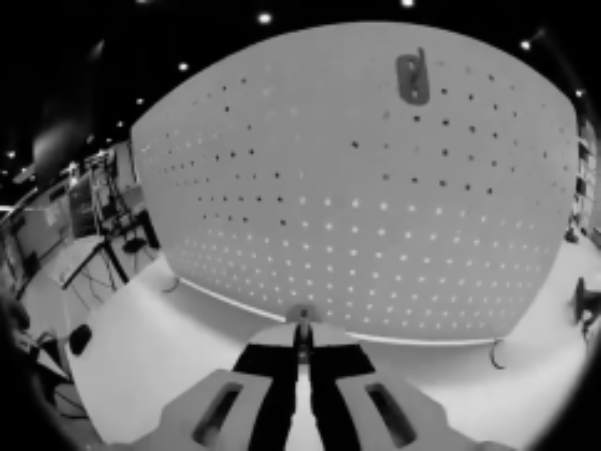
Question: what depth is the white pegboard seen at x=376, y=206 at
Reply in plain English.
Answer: The distance from the camera to the white pegboard seen at x=376, y=206 is 16.6 centimeters.

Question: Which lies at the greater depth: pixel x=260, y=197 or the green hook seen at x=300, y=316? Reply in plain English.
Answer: Of pixel x=260, y=197 and the green hook seen at x=300, y=316, the more remote from the camera is pixel x=260, y=197.

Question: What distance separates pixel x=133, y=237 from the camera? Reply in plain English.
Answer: The range from the camera to pixel x=133, y=237 is 256.0 centimeters.

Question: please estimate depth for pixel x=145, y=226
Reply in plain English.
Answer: From the lens, pixel x=145, y=226 is about 200.9 centimeters away.

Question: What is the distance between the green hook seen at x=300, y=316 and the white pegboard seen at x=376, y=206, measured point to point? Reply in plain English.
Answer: The Euclidean distance from the green hook seen at x=300, y=316 to the white pegboard seen at x=376, y=206 measures 11.1 centimeters.

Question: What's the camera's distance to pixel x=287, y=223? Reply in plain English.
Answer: In camera coordinates, pixel x=287, y=223 has a depth of 21.0 centimeters.

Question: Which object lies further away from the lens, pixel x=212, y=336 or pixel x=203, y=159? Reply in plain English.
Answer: Checking pixel x=212, y=336 against pixel x=203, y=159, the farther from the camera turns out to be pixel x=212, y=336.

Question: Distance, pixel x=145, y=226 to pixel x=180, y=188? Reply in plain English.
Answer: In the real scene, pixel x=145, y=226 and pixel x=180, y=188 are separated by 260.1 centimeters, point to point.

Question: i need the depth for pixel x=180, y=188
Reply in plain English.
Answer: Pixel x=180, y=188 sits 25.4 centimeters from the camera.

